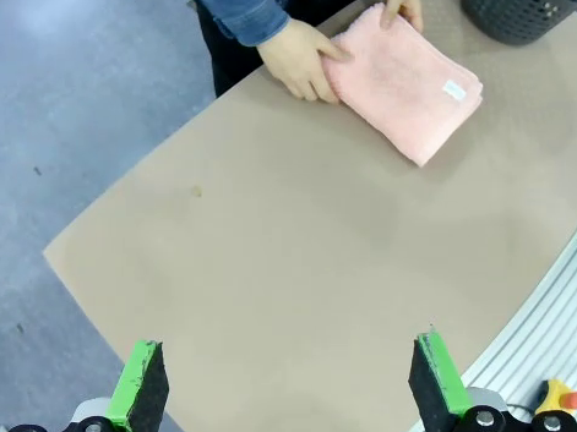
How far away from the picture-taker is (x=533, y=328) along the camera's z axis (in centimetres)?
80.3

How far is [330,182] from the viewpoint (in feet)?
2.298

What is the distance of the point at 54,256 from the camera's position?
65.0 cm

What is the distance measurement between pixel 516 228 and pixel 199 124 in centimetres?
56.7

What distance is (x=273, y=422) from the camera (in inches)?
24.16

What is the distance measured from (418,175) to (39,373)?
149.6cm

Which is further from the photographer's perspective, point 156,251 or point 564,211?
point 564,211

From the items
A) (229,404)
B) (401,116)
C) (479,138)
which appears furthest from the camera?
(479,138)

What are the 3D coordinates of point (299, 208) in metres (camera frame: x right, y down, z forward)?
(0.017, -0.011, 0.688)

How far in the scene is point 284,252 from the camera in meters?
0.672

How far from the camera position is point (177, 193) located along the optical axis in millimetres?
683

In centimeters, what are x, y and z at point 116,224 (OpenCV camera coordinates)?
(-27.0, 1.3, 66.7)

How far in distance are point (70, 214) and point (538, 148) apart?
5.027 ft

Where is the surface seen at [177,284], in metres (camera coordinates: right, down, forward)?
(-0.168, 0.103, 0.652)

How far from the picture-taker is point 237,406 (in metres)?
0.616

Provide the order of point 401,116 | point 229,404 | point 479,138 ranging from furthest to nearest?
point 479,138 > point 401,116 > point 229,404

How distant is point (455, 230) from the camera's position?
2.278 feet

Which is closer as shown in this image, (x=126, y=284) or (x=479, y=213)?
(x=126, y=284)

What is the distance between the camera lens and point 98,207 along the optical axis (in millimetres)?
672

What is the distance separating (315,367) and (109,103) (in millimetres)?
1447

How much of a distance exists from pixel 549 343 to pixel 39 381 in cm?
164.1

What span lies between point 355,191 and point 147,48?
141.1cm

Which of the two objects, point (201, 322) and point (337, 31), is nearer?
point (201, 322)
